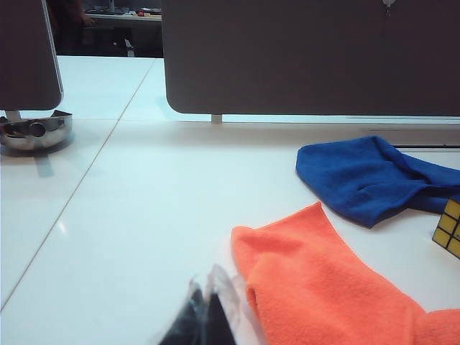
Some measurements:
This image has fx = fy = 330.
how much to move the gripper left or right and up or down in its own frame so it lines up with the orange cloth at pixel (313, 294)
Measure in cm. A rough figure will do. Shift 7 centimetres to the right and 15 centimetres down.
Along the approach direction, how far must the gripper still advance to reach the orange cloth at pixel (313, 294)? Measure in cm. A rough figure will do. Around 13 centimetres to go.
